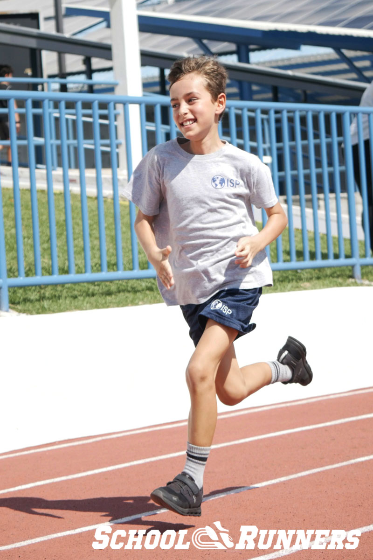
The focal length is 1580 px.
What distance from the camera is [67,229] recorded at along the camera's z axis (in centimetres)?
1285

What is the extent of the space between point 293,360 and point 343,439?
1.14 meters

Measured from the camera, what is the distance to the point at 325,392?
41.4ft

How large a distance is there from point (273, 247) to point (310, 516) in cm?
947

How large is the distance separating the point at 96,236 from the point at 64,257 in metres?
1.91

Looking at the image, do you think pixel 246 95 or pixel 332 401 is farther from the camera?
pixel 246 95

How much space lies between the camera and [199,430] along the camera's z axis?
260 inches

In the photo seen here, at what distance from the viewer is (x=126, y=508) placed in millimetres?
7426

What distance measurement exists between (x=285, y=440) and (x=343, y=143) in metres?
7.44

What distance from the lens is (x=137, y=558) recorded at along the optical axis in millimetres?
6121

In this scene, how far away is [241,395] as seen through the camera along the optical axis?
299 inches

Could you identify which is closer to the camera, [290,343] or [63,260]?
[290,343]

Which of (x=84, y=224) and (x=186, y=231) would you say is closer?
(x=186, y=231)

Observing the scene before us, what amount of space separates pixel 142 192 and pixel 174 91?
22.3 inches

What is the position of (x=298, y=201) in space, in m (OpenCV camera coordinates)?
(1.78, -1.24, 25.20)

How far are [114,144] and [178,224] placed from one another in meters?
6.66

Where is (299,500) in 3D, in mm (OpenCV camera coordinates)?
(526, 1027, 7391)

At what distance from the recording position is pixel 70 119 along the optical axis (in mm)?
27953

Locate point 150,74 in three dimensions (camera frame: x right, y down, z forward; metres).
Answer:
(-1.06, -6.12, 47.16)

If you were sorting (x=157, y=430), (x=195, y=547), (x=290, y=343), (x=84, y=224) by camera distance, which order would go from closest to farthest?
(x=195, y=547), (x=290, y=343), (x=157, y=430), (x=84, y=224)

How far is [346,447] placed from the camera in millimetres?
9266

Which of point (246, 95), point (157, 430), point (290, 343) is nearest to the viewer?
point (290, 343)

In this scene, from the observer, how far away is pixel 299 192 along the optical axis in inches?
621
